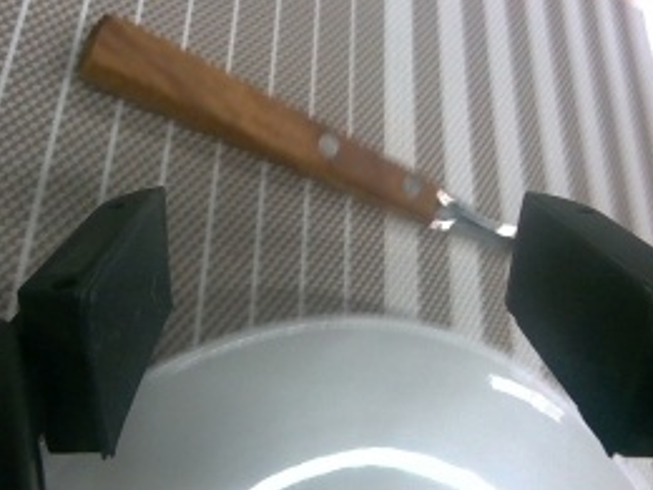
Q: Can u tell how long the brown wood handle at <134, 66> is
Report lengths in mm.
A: Maybe 99 mm.
